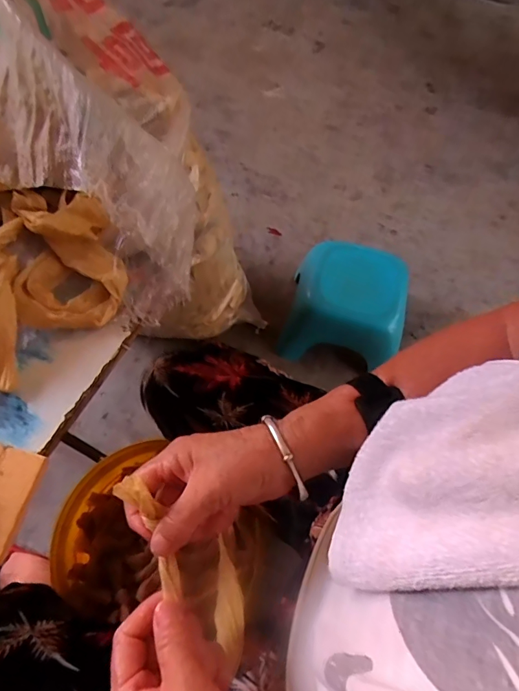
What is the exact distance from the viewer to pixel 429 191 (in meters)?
1.145

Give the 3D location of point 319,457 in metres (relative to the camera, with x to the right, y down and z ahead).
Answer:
(0.044, 0.081, 0.320)

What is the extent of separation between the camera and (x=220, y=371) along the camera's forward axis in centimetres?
52.1

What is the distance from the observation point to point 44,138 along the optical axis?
1.124 feet

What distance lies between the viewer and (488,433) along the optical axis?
0.683 ft

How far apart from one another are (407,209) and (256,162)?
1.347 ft

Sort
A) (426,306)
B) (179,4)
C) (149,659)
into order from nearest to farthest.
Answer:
(149,659)
(426,306)
(179,4)

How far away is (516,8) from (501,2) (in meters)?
0.055

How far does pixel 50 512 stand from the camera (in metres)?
0.794

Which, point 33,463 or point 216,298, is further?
point 216,298

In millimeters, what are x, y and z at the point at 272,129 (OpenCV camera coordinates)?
(35, -596, 1200)

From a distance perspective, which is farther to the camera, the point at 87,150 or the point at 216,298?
the point at 216,298

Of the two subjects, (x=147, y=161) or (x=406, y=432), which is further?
(x=147, y=161)

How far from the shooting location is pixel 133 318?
1.301ft

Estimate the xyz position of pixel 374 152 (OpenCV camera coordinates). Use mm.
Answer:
(313, -525, 1182)

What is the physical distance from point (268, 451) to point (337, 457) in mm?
58

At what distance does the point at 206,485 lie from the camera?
0.300 metres

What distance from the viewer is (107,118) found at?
329 mm

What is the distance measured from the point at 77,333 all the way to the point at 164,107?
0.246 metres

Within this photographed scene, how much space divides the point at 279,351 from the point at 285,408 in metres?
0.457

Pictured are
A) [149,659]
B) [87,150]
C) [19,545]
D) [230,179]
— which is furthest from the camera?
[230,179]

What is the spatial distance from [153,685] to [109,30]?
0.554m

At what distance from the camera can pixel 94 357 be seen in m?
0.380
